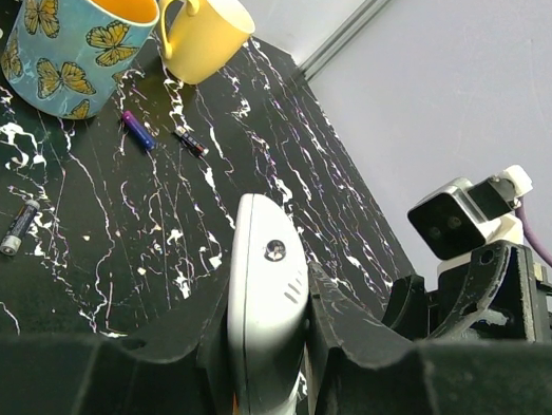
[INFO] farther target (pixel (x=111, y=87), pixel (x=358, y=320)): Pixel (x=111, y=87)
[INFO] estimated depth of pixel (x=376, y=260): 61.7 cm
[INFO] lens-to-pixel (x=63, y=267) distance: 28.5 cm
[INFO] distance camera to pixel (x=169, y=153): 42.9 cm
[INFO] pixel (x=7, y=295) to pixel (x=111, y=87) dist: 18.8 cm
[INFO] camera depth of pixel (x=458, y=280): 23.1 cm
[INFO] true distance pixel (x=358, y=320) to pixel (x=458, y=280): 16.6 cm
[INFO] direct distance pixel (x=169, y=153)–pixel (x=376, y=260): 35.0 cm
